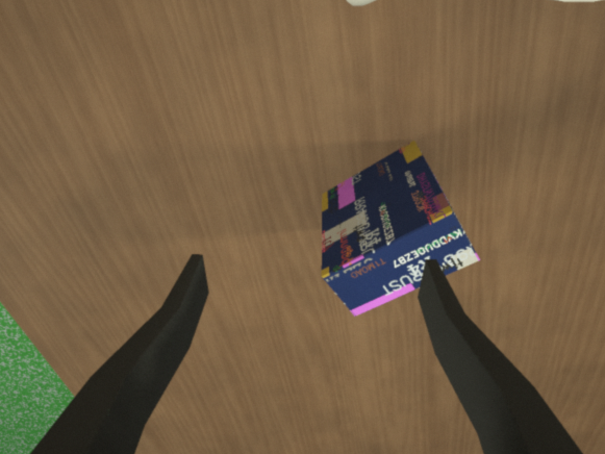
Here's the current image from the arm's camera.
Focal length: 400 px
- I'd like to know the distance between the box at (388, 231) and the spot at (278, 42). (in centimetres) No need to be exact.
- Looks like 13 cm.
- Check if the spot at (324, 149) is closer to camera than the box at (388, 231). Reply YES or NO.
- NO
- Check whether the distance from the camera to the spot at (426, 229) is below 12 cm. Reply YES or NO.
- NO
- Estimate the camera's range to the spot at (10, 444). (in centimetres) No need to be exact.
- 197 cm from the camera.
